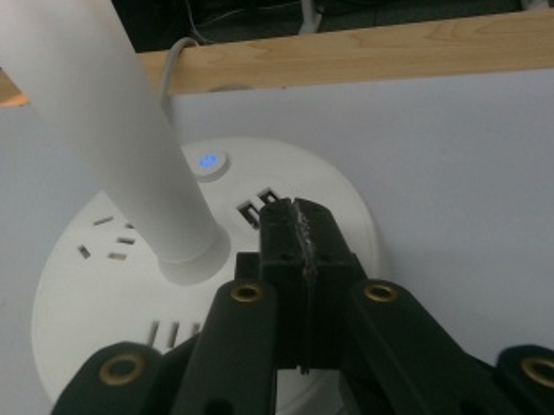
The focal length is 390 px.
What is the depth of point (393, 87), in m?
0.206
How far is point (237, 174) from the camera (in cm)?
14.6
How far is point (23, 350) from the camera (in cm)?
15.3
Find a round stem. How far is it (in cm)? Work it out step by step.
Position in the image: (98, 133)
Edges: (68, 147), (148, 82)
Span in the image = sqrt((148 - 68)^2 + (147 - 82)^2) = 103 px
Physical span: about 2.1 cm
Depth = focal length * physical span / span in the image = 390 * 2.1 / 103 = 8.0 cm
